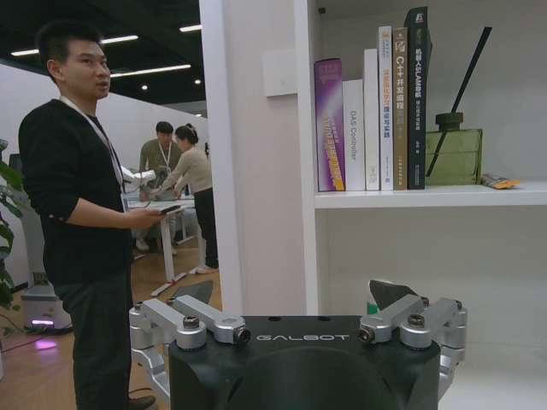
How far does the camera sit from the surface at [415, 278]? Measure in mm. ~714 mm
quick check: the surface at [107, 345] or the surface at [19, 255] closer to cam? the surface at [107, 345]
quick q: the surface at [50, 59] farther from cam than the surface at [266, 111]? (Y/N) Y
